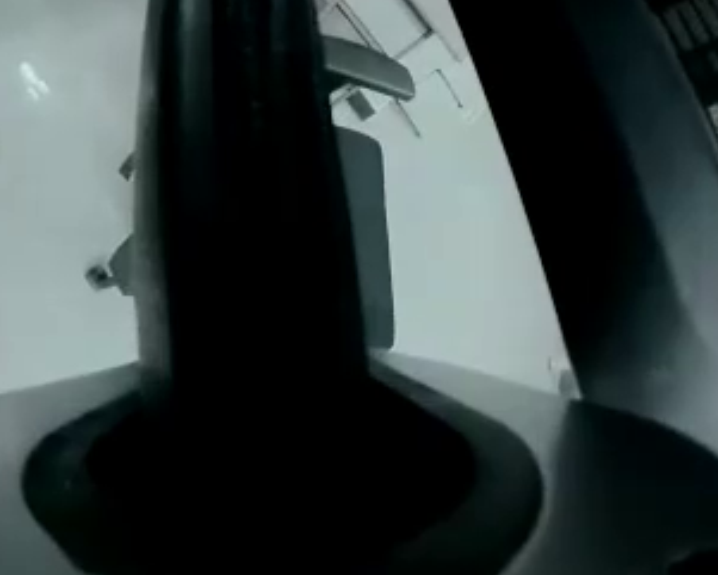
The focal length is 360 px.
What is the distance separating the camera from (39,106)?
668 millimetres

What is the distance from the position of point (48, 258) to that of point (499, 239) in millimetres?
2149

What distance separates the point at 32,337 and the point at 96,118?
648 mm

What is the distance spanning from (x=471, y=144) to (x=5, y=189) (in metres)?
2.15

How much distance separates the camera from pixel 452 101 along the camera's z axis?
1561 mm

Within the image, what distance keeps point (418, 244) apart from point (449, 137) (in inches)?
25.93

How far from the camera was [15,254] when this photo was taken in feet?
2.20

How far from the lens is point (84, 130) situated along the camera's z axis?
0.76m

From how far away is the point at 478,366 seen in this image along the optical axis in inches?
74.22

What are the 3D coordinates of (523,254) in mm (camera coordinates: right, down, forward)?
(1056, -173, 2317)

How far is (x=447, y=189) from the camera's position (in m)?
1.82

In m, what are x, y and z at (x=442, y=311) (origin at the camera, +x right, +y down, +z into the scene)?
(0.379, 0.115, 1.719)

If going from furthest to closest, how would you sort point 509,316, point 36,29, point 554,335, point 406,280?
1. point 554,335
2. point 509,316
3. point 406,280
4. point 36,29

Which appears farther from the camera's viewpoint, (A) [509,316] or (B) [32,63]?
(A) [509,316]

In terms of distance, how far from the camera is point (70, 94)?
72.2 centimetres

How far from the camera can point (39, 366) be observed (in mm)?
721

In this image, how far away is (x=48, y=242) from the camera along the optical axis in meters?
0.72

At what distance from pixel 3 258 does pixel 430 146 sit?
5.981 feet

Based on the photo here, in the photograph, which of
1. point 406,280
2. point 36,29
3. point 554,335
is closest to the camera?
point 36,29

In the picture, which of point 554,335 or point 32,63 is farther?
point 554,335

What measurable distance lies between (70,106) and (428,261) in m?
1.52

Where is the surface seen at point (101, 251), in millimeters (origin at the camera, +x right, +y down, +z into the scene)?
(-684, -60, 820)

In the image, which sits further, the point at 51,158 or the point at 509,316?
the point at 509,316
